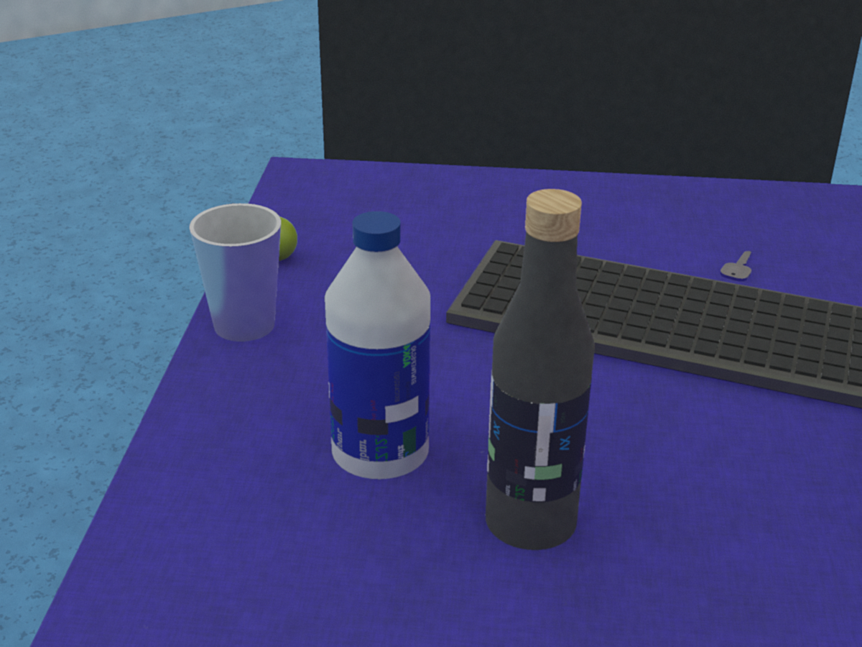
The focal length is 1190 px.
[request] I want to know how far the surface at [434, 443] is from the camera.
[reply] The distance from the camera to the surface at [434, 443] is 0.84 metres.
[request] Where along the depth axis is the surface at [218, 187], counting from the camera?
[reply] Relative to the camera, the surface at [218, 187] sits at a depth of 2.62 metres.
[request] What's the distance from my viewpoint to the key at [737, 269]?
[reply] The estimated depth of the key at [737, 269] from the camera is 1.05 metres.
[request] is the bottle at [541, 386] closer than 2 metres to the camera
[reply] Yes.
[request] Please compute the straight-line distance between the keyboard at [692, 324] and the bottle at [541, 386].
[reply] Measured in 3D, the distance from the keyboard at [692, 324] to the bottle at [541, 386] is 0.30 metres.
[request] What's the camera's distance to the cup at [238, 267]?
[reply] Relative to the camera, the cup at [238, 267] sits at a depth of 0.90 metres.
